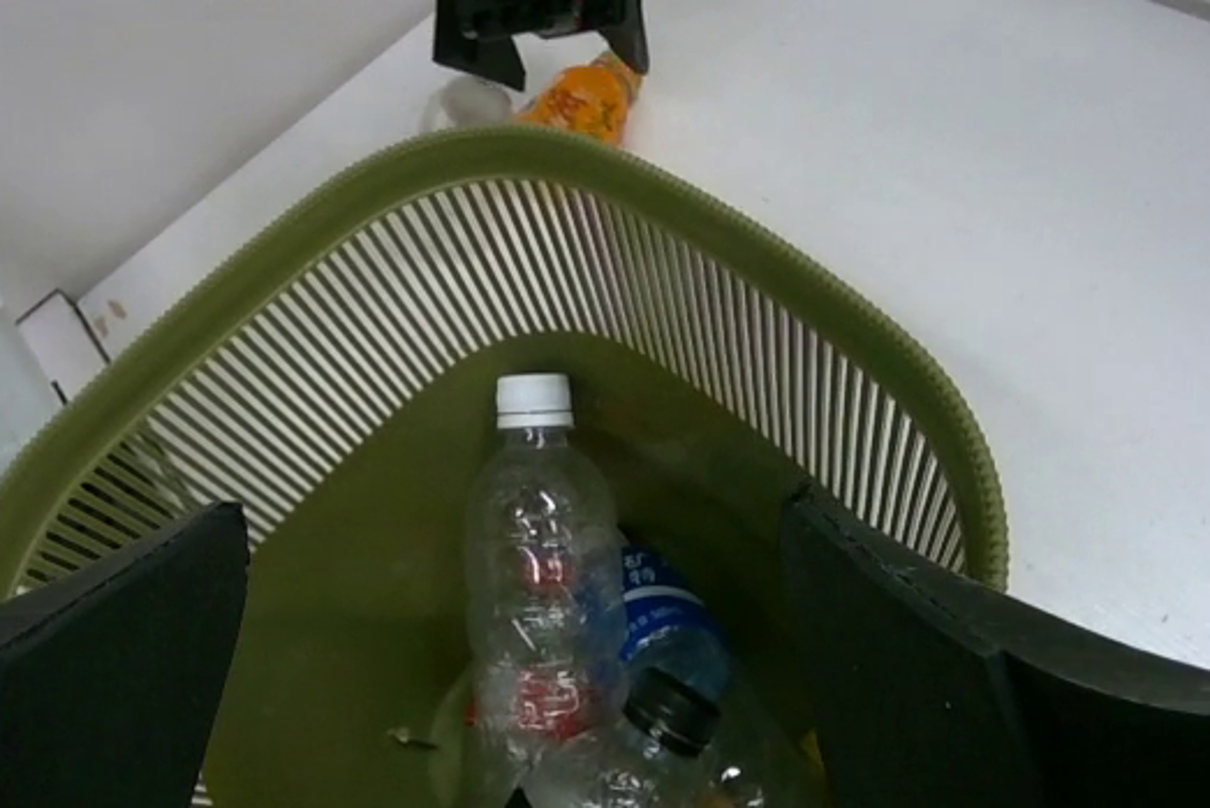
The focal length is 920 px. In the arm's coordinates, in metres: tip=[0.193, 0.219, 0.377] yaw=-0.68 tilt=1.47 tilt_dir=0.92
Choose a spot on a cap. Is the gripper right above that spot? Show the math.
Cap: pixel (665, 709)
Spot straight below the gripper: (703, 775)
Offset right in the image ≈ -0.009 m
Offset up in the image ≈ 0.019 m
Image right, in the arm's axes = (cos(yaw), sin(yaw)) = (cos(-0.68), sin(-0.68)) = (0.778, -0.629)
Image up, in the arm's axes = (-sin(yaw), cos(yaw)) = (0.629, 0.778)
Move = offset right · image right + offset up · image up = -0.009 · (0.778, -0.629) + 0.019 · (0.629, 0.778) = (0.005, 0.020) m
Goal = tip + move = (0.193, 0.219) + (0.005, 0.020) = (0.198, 0.239) m
Distance to move = √(0.005² + 0.020²) = 0.021 m
Lined up (within 0.02 m)? 0.021 ≥ 0.02, so no
